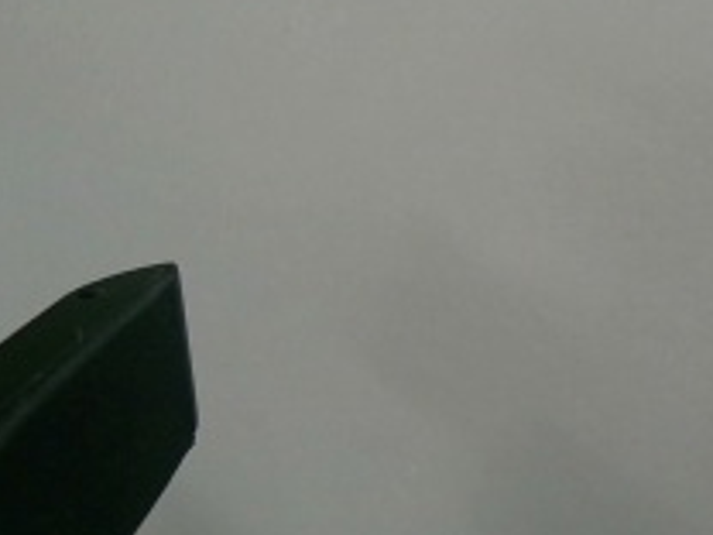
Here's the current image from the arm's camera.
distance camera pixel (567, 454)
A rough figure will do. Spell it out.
seventeen centimetres
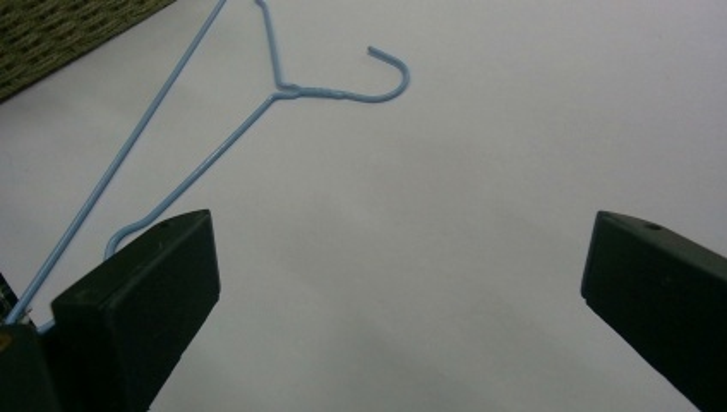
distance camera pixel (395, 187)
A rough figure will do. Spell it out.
twenty-three centimetres
